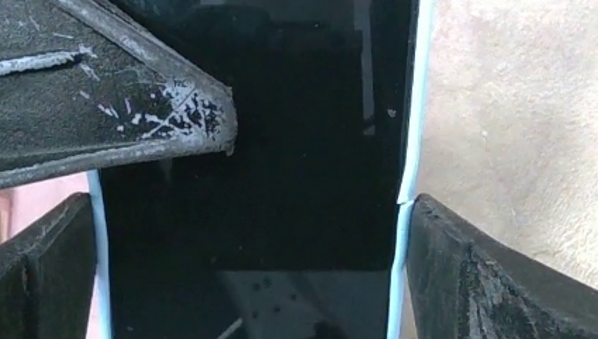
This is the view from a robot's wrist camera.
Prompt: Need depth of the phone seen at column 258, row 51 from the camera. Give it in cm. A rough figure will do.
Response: 13 cm.

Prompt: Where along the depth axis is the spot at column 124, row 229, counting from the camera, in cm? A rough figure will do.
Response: 14 cm.

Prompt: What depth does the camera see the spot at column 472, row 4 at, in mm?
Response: 206 mm.

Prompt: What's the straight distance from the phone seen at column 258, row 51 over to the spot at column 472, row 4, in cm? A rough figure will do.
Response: 11 cm.

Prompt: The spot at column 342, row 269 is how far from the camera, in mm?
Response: 143 mm.

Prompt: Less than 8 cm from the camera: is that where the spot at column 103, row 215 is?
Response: No.

